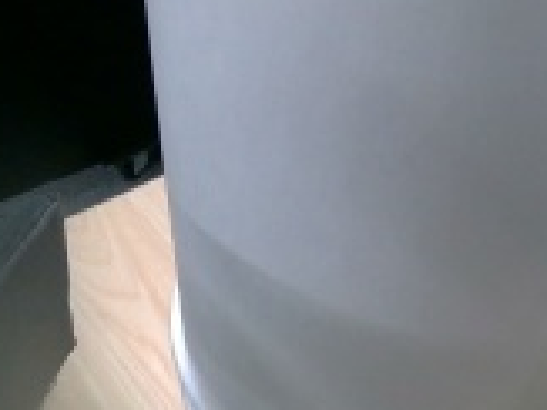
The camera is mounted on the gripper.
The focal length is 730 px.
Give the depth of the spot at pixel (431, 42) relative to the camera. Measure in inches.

3.0

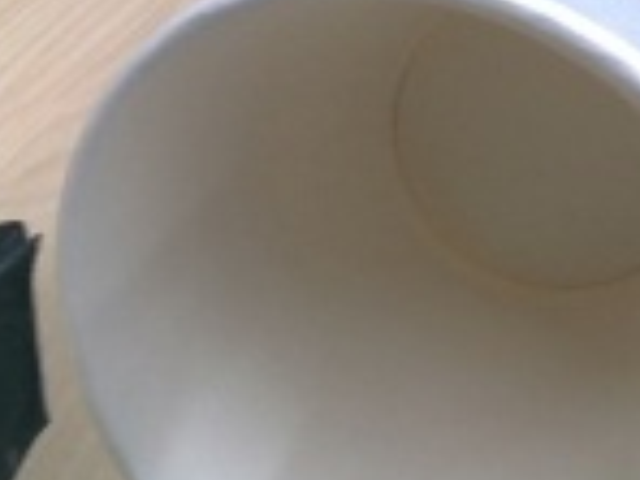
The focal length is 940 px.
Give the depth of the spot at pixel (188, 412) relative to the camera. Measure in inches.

4.7

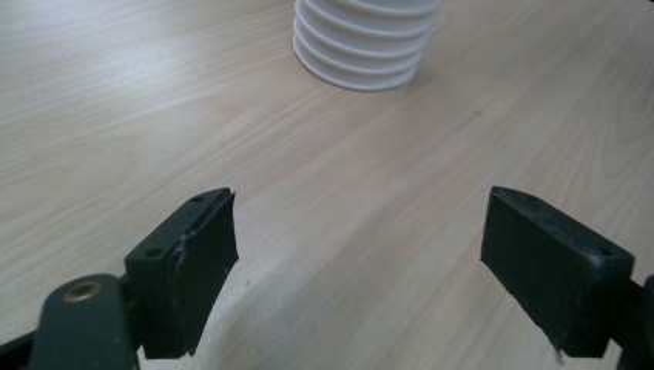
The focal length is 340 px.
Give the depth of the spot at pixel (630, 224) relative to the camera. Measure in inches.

7.1

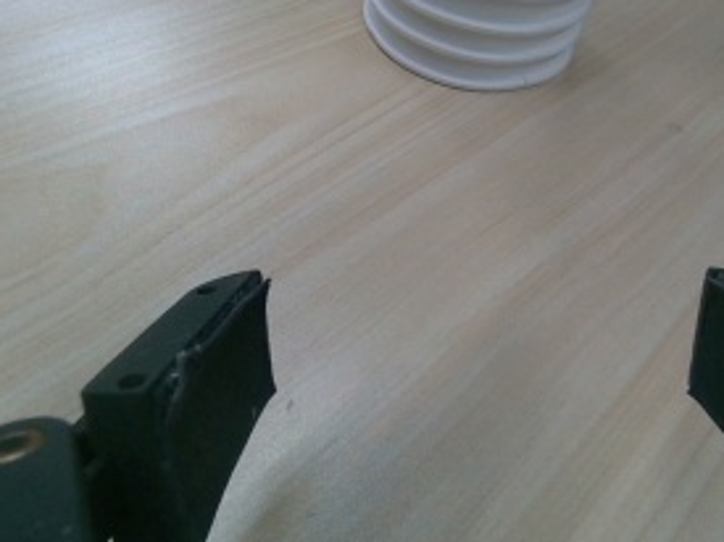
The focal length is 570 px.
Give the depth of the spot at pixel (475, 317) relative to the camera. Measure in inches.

6.0

